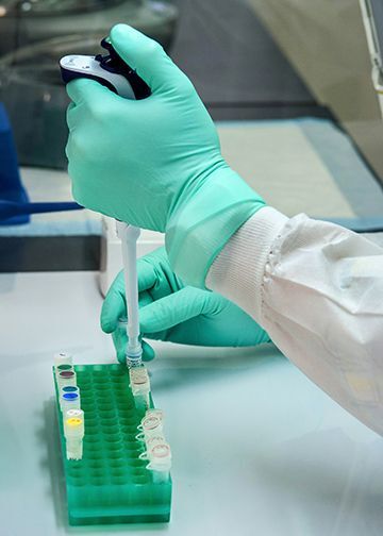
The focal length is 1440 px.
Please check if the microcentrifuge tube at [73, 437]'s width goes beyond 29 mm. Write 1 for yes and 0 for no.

0

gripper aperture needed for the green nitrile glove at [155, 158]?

103 mm.

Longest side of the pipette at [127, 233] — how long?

225 mm.

